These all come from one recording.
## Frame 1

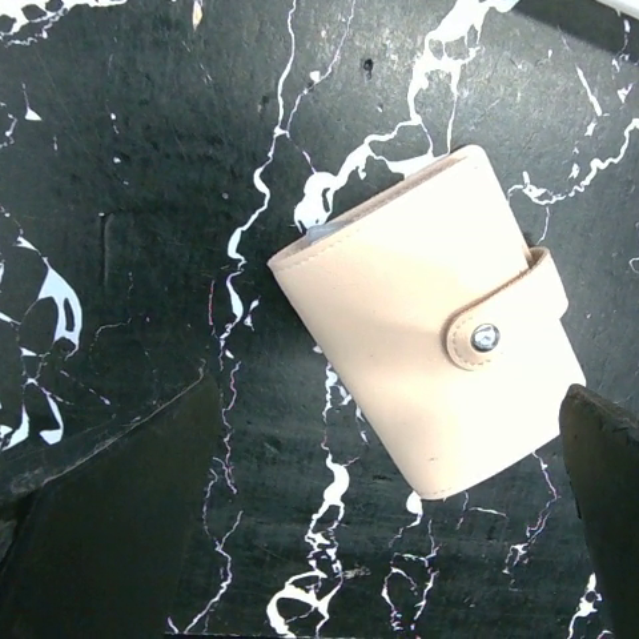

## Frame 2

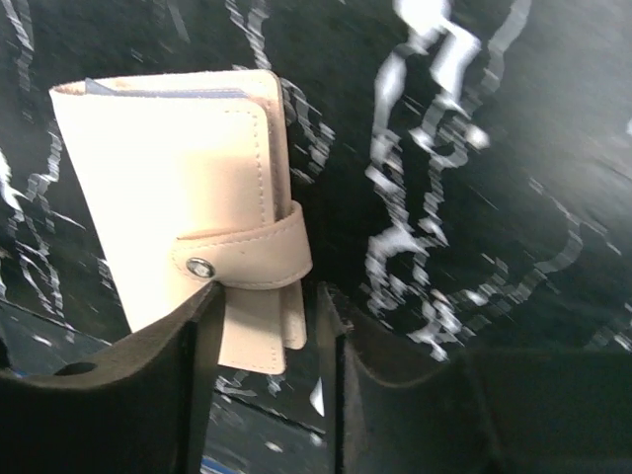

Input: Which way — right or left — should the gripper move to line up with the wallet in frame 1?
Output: right
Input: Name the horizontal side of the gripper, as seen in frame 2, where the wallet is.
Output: left
